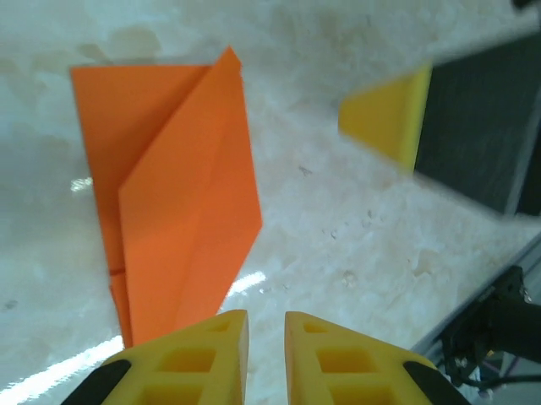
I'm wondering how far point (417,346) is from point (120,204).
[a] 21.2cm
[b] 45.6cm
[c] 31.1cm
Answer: [c] 31.1cm
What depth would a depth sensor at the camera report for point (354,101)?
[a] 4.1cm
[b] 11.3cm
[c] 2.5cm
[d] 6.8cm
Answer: [b] 11.3cm
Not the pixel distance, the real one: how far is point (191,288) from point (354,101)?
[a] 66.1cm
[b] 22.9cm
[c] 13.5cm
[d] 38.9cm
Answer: [c] 13.5cm
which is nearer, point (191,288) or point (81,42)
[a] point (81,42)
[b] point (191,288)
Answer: [a] point (81,42)
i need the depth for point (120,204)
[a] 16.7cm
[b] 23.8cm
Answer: [a] 16.7cm
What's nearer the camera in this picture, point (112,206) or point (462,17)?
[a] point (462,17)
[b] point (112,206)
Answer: [b] point (112,206)
